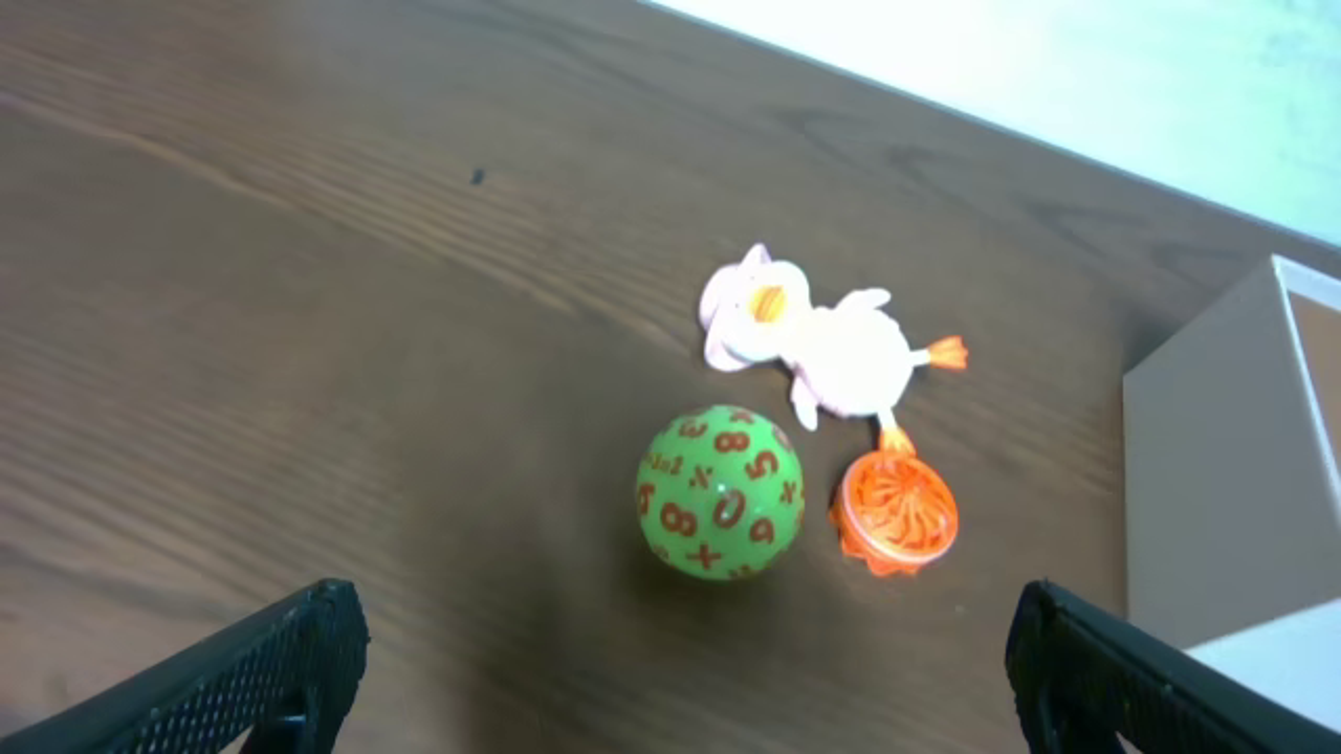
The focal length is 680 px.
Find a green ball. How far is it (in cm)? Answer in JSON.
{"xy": [719, 472], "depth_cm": 23.8}
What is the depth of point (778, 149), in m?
0.476
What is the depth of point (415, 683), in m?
0.238
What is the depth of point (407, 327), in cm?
32.5
